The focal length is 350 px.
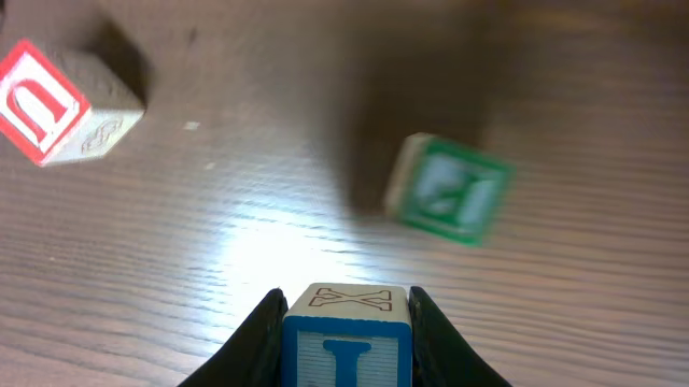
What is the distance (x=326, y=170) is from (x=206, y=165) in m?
0.051

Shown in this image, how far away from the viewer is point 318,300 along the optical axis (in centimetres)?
8.8

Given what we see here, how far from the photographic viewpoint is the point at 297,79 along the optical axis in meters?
0.138

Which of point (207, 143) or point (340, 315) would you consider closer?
point (340, 315)

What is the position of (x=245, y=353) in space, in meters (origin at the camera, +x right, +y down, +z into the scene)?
(-0.017, 0.029, 0.063)

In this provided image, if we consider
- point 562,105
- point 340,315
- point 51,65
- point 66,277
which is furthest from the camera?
point 66,277

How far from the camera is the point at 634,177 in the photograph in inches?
5.42

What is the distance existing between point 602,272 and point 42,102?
0.221 meters

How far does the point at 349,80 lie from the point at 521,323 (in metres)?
0.128

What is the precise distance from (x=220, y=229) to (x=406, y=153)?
3.37 inches

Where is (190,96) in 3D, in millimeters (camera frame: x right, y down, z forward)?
(-61, -39, 141)

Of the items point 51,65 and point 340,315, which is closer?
point 340,315

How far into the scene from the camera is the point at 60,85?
0.114 metres

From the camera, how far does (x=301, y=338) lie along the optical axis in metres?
0.077

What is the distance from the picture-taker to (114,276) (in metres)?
0.159

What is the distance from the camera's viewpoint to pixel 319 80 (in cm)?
13.7

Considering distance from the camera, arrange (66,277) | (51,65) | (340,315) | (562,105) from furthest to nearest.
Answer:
(66,277) > (562,105) > (51,65) > (340,315)

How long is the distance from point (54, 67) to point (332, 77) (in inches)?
3.69

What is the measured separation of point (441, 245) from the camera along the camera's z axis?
14.7cm

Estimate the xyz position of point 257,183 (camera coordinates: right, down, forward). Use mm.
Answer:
(-35, -4, 147)

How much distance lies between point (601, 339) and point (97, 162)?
0.760ft

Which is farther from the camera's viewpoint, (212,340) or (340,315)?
(212,340)

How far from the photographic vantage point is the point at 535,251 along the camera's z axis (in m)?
0.146
